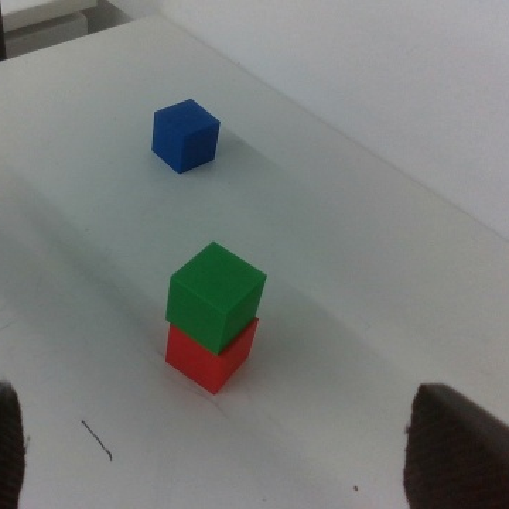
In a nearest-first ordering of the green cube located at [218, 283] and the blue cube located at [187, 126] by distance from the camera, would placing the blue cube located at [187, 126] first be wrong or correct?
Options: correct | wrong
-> wrong
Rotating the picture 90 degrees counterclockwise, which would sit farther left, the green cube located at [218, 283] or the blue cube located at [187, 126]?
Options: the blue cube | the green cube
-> the blue cube
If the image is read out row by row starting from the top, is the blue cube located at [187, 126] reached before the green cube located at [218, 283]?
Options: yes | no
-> yes
